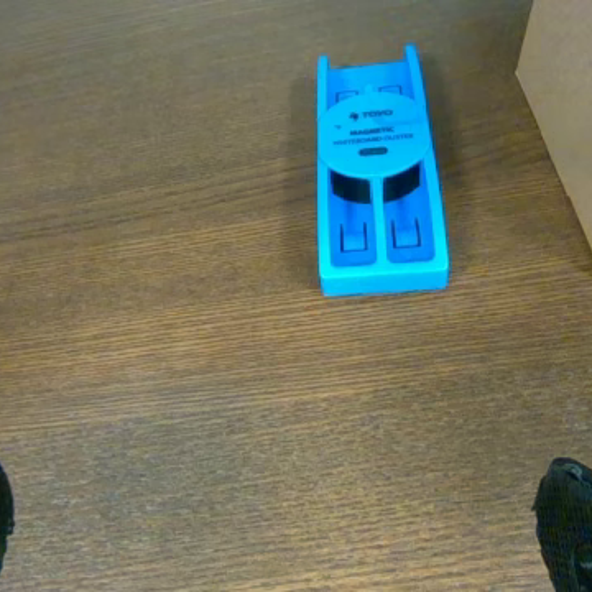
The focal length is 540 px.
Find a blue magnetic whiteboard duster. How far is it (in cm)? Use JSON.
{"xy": [382, 221], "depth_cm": 22.3}
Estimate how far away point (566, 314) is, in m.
0.212
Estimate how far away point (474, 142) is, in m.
0.265
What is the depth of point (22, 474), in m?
0.216
